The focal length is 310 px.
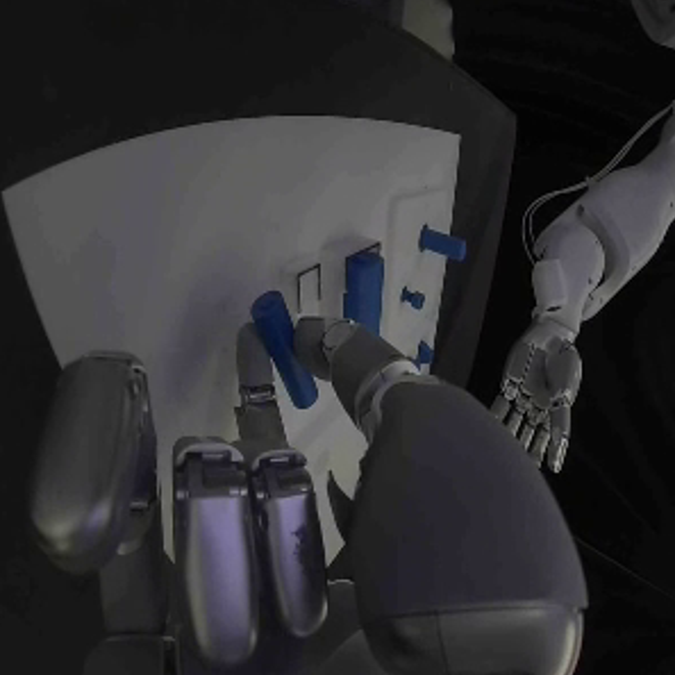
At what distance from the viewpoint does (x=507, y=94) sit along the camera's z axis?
1058mm

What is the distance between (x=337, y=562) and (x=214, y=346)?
0.340 metres

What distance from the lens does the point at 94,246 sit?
0.300 feet

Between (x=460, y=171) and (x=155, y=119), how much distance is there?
0.355 meters

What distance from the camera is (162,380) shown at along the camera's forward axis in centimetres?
12.6

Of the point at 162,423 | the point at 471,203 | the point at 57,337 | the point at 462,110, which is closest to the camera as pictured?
the point at 57,337

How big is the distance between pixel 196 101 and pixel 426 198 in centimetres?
22.4

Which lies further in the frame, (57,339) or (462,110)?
(462,110)

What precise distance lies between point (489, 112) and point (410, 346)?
0.341 meters

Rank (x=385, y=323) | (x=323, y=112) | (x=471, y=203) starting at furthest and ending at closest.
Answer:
(x=471, y=203) > (x=385, y=323) > (x=323, y=112)

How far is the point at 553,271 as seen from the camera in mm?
341

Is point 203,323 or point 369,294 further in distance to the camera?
point 369,294

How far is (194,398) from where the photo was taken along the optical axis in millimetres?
142

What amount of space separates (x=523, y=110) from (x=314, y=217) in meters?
1.354

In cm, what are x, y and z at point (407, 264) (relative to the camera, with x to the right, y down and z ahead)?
(6.5, -5.5, 28.3)

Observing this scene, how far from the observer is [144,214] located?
0.105m

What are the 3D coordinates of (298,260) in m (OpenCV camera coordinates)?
(-0.022, -0.037, 0.179)

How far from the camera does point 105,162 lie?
88mm

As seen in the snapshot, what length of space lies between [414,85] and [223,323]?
8.98 inches

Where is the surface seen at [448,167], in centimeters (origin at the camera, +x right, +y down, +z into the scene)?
(12.4, -15.8, 32.2)

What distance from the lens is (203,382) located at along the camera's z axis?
0.476 feet

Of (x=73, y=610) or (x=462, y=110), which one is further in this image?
(x=462, y=110)

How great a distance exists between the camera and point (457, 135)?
32.6 centimetres
